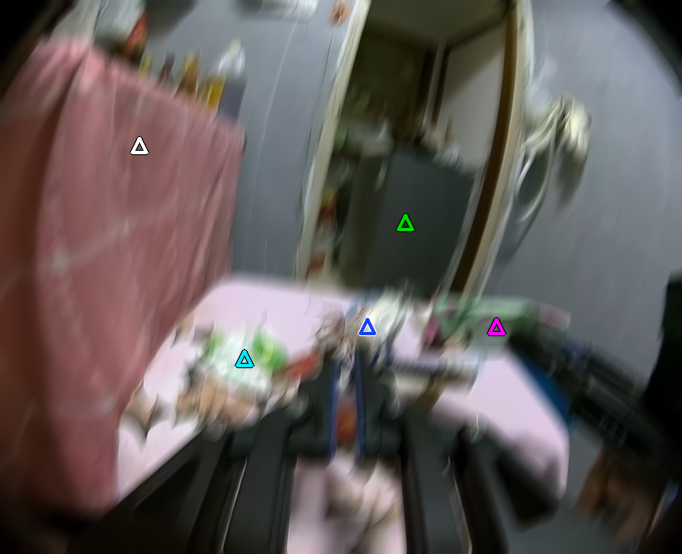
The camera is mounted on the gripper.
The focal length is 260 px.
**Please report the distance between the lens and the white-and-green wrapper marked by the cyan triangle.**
~213mm

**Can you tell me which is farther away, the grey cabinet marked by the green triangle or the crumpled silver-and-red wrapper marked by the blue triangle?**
the grey cabinet

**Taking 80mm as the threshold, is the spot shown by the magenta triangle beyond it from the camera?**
yes

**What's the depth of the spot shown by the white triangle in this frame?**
~153mm

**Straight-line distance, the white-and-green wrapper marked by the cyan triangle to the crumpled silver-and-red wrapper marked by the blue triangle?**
~130mm

